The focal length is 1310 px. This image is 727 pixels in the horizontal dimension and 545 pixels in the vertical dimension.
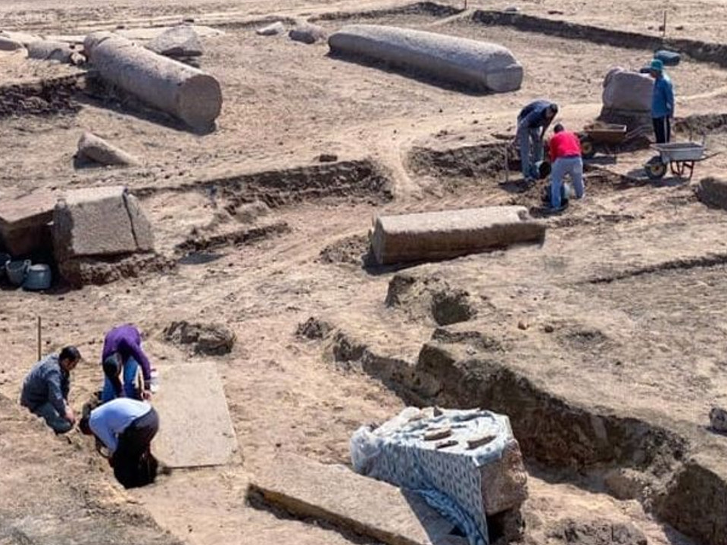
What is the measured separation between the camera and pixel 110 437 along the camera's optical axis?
9.09m

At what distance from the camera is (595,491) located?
884cm

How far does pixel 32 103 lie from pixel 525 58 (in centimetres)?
919

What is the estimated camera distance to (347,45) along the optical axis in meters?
24.3

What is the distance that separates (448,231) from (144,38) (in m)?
12.2

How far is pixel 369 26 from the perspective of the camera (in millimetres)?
24610

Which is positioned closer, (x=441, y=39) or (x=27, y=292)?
(x=27, y=292)

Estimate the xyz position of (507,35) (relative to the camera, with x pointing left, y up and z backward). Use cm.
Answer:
(-290, 476, -2639)

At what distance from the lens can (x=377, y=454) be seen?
8828mm

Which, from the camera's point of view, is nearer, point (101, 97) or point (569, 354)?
point (569, 354)

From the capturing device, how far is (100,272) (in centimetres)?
1390

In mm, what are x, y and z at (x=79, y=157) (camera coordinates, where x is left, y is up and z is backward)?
(3813, 1539, -17419)

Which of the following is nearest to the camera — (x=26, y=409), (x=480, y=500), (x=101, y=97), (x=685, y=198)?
(x=480, y=500)

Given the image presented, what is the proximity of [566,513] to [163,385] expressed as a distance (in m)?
3.68

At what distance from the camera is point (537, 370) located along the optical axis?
9.73 m

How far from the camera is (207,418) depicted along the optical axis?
997 cm

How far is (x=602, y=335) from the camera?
10417 millimetres

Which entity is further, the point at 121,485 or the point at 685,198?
the point at 685,198

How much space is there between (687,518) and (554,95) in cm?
1348

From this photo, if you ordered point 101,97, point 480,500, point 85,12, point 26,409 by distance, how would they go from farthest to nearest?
point 85,12 > point 101,97 > point 26,409 > point 480,500

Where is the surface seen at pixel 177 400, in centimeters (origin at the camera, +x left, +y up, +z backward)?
(147, -101, -1027)

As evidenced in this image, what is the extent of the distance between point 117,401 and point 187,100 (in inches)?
414

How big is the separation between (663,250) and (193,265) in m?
5.08
